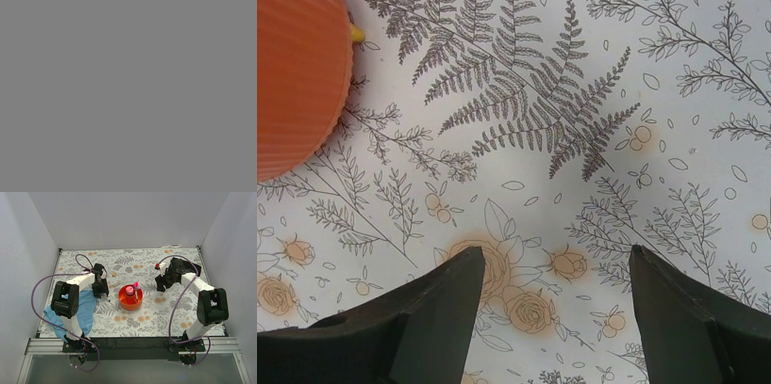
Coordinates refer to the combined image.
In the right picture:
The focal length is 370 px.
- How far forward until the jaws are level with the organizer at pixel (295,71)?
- 0.057 m
